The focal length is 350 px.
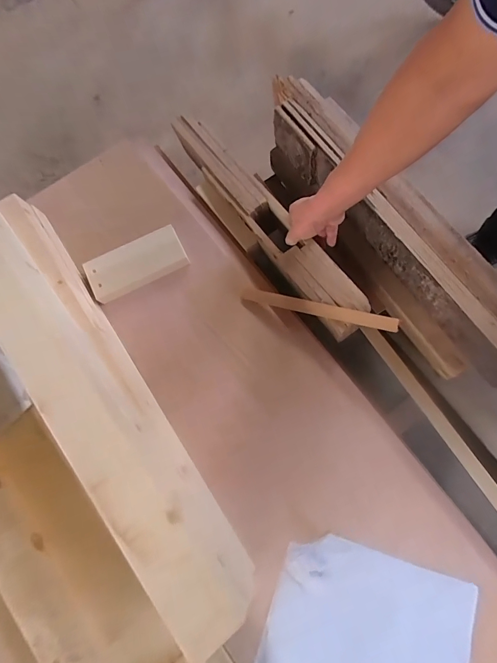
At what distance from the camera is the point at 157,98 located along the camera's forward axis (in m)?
1.188

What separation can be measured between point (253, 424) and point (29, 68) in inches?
48.30

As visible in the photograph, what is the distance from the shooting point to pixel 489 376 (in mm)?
537

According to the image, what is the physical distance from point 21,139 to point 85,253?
0.614 metres

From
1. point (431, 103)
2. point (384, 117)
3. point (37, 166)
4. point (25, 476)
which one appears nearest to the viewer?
point (431, 103)

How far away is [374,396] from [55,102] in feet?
3.918

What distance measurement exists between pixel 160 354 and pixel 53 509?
0.969 ft

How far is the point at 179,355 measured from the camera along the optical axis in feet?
2.243

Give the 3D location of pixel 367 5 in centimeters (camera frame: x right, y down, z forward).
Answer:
(43.5, -118.2, 118.7)

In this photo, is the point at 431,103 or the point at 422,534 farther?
the point at 422,534

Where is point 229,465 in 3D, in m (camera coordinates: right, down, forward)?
(-0.026, 0.220, 0.608)

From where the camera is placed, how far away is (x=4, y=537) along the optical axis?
1.896 feet

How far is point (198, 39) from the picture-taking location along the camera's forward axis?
1227 millimetres

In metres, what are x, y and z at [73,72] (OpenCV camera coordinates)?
(-0.497, -0.753, 1.054)

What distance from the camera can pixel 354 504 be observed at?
58.4cm

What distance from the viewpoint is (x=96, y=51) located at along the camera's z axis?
1058 mm

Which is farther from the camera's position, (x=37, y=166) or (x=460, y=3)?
(x=37, y=166)

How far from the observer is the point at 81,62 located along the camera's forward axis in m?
1.052

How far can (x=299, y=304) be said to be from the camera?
63.4 centimetres

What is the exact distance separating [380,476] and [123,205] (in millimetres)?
699

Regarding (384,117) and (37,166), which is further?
(37,166)

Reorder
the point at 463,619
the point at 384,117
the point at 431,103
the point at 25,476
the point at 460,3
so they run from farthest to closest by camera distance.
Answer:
1. the point at 25,476
2. the point at 463,619
3. the point at 384,117
4. the point at 431,103
5. the point at 460,3

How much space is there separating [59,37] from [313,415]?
1.418 metres
